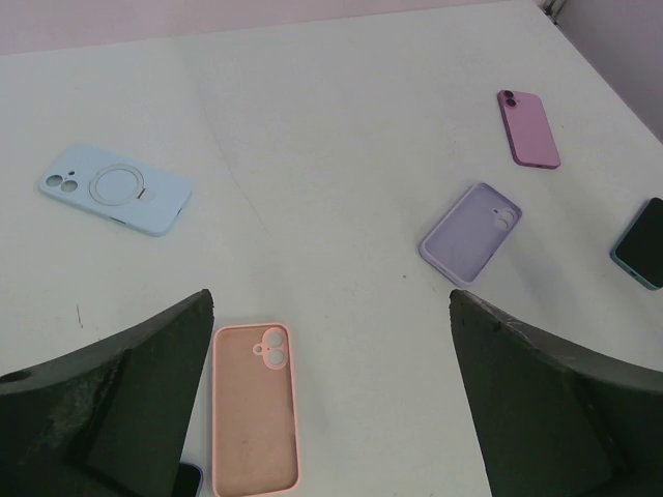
(1) How far does the surface at (241, 151) sit from the surface at (435, 89)? Answer in cm. Format: JSON
Solution: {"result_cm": 31.8}
(2) How far does the surface at (240, 232) sit from the surface at (118, 202)? Answer in cm. Format: JSON
Solution: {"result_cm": 13.6}
(3) How far does the surface at (443, 150) sit from the surface at (174, 461)? Answer in cm. Format: JSON
Solution: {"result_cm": 53.0}
(4) What margin of depth does the surface at (435, 89) have over the surface at (174, 461)? Answer in cm. Format: JSON
Solution: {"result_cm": 50.4}
